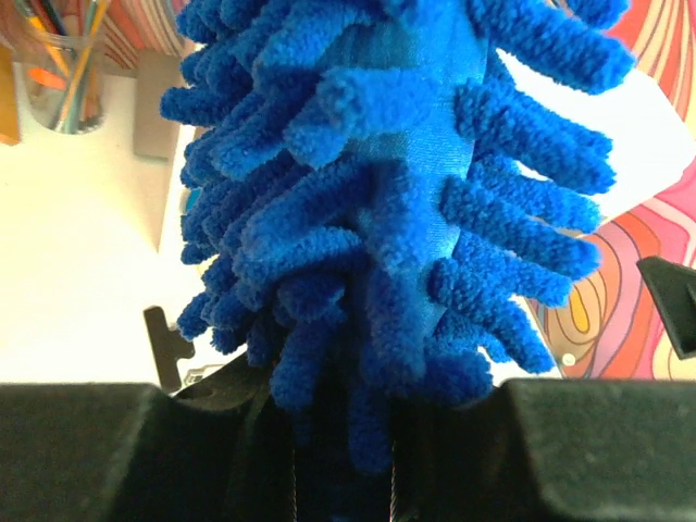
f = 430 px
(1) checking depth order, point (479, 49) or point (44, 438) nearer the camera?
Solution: Point (44, 438) is the nearer one.
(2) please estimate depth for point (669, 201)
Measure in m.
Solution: Its depth is about 0.649 meters.
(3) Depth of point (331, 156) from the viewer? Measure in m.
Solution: The depth is 0.063 meters.
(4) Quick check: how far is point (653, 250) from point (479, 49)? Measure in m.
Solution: Roughly 0.761 meters in a straight line.
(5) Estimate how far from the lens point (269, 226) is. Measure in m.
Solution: Estimated at 0.067 meters.
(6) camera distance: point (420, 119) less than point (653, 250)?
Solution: yes
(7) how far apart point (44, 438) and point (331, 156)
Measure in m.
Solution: Around 0.047 meters, point to point.
